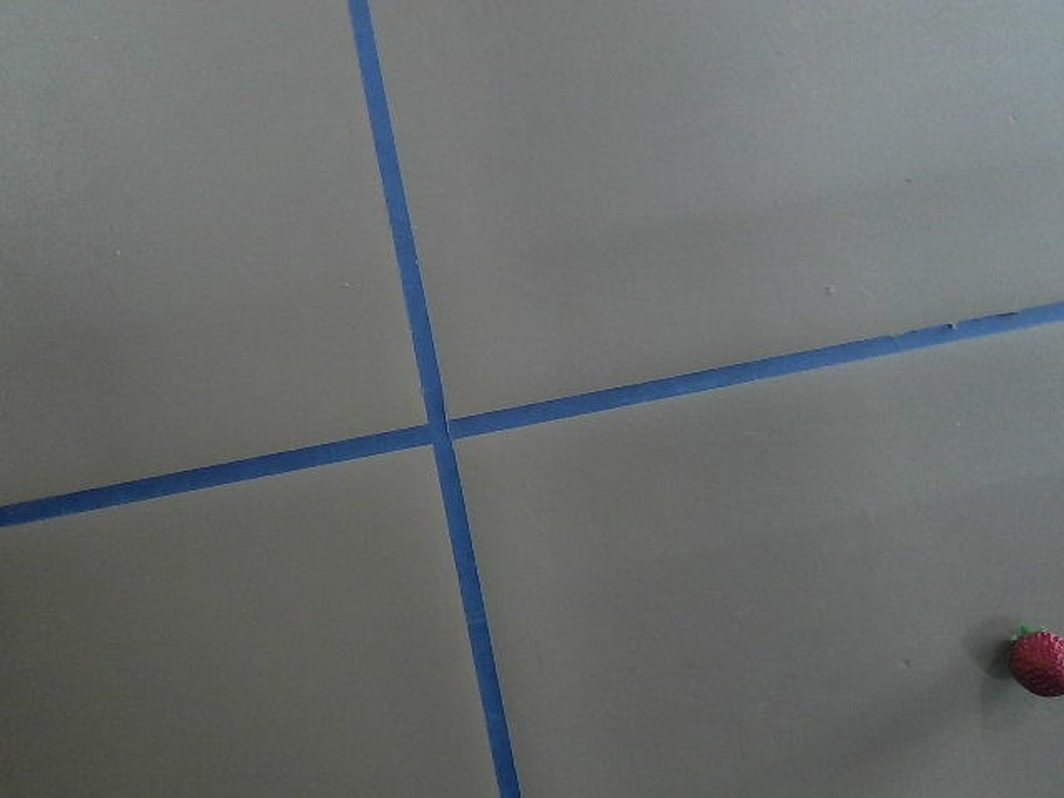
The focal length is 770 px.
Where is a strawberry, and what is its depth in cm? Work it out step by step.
Pixel: (1039, 660)
Edges: (1034, 630), (1034, 694)
Size in the image = 694 - 630 = 64 px
True size: about 3.0 cm
Depth = focal length * true size / size in the image = 770 * 3.0 / 64 = 36.1 cm
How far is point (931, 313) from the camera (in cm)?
39.4
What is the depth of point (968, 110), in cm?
40.1
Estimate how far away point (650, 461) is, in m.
0.38
